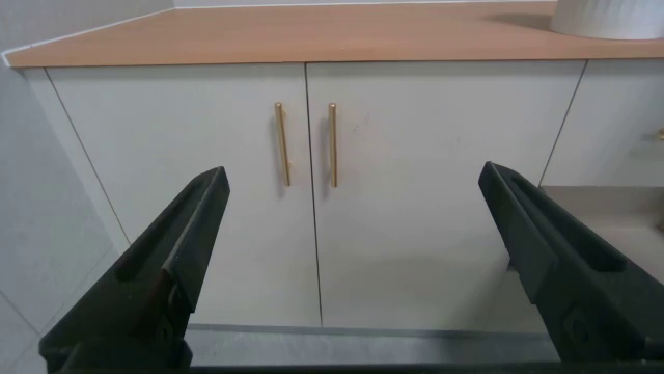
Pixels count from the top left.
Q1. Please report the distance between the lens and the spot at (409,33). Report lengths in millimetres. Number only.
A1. 526

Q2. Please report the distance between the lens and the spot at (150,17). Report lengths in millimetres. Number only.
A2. 747

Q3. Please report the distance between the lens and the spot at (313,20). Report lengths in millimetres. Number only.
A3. 665

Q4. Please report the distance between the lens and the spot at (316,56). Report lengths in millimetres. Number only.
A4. 450

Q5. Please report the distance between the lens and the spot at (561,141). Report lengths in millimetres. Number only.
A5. 521

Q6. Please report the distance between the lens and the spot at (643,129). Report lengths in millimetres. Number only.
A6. 506

